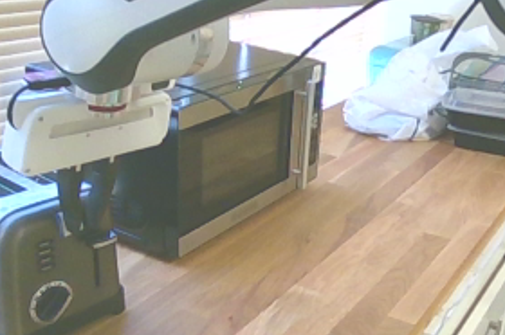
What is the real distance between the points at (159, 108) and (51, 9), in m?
0.25
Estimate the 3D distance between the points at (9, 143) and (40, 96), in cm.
5.6
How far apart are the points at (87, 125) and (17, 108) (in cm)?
8.1
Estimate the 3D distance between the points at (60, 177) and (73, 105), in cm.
10.1
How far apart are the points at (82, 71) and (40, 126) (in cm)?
14.2
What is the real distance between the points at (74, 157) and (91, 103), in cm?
6.2
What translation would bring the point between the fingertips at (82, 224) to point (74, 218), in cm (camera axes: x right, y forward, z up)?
0.4, -3.2, 0.6
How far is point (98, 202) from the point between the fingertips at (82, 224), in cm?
3.4
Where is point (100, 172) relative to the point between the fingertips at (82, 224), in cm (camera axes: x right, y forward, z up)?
3.0, -2.3, 6.0
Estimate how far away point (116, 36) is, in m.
0.58
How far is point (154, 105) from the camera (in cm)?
83.2
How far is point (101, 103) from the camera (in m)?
0.74
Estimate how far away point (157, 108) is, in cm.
83.9
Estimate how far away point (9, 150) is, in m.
0.72
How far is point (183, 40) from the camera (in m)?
0.65
